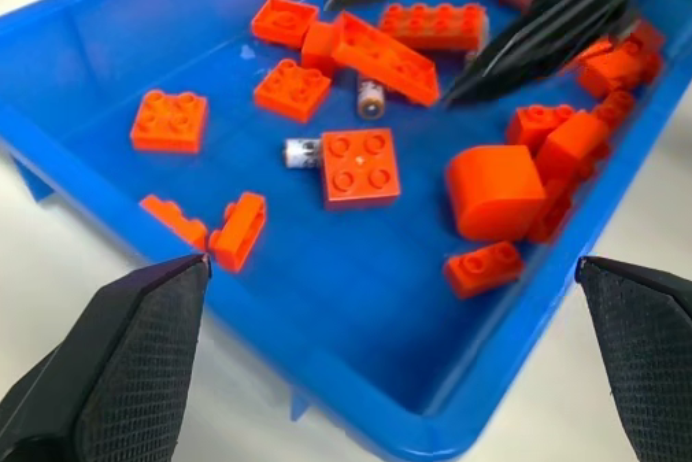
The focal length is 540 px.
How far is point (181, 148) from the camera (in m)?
0.26
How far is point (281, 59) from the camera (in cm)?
30.2
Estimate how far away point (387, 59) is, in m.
0.29
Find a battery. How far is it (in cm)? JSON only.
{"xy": [370, 92], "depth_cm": 27.6}
